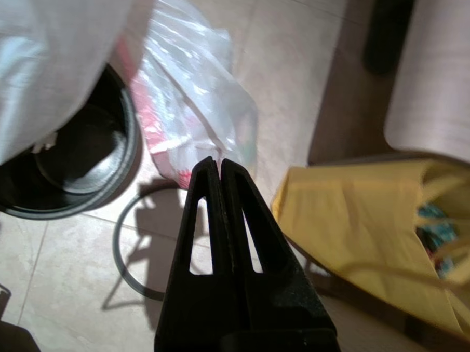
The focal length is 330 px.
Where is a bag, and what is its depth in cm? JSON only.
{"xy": [197, 110], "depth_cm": 51.2}
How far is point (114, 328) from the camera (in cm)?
70.7
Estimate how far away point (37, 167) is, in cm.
68.9
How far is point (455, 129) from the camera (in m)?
0.353
